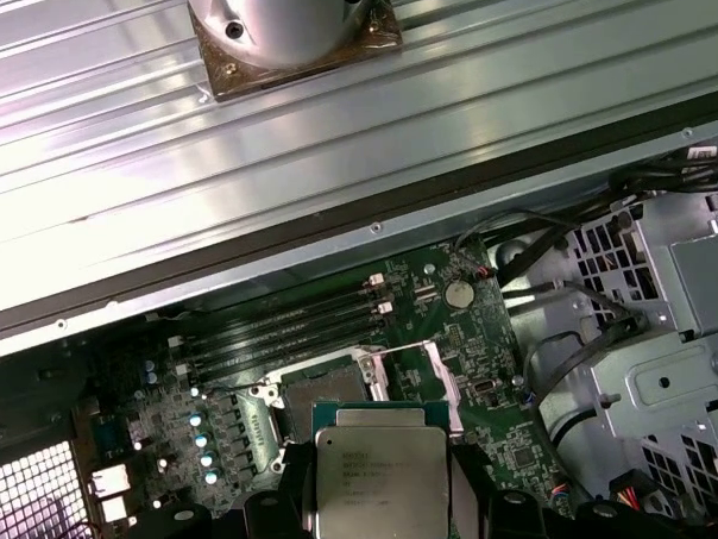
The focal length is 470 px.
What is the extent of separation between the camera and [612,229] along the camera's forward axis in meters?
0.29

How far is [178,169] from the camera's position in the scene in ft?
1.25

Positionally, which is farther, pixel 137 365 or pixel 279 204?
pixel 279 204

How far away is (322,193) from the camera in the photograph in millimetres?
378

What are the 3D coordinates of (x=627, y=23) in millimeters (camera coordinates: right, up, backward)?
(222, 203, -391)

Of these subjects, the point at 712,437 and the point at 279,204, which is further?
the point at 279,204

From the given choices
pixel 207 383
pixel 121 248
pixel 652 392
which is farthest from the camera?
pixel 121 248

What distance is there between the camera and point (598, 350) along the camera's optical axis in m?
0.26

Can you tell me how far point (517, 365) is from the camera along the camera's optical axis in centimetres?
33.5

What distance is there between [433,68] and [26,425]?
37.5cm

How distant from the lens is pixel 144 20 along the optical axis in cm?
39.9

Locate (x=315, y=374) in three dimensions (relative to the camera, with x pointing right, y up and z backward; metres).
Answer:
(-0.031, -0.075, -0.335)

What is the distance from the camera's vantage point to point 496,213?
303mm

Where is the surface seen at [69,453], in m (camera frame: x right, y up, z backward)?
(-0.186, -0.118, -0.294)

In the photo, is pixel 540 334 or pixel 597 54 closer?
pixel 540 334

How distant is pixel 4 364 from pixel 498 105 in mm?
374

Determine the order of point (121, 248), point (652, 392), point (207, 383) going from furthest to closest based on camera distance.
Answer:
1. point (121, 248)
2. point (207, 383)
3. point (652, 392)

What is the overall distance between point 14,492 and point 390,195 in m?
0.26

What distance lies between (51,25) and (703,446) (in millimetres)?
571

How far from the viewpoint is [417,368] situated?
1.103 feet

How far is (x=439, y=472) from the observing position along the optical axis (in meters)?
0.14

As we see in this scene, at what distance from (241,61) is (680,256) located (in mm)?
339

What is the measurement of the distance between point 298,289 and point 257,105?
162mm
